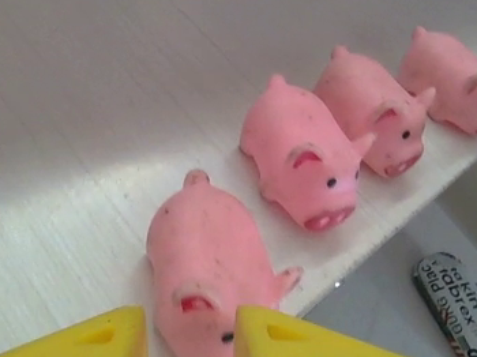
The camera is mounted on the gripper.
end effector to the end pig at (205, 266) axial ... 29 millimetres
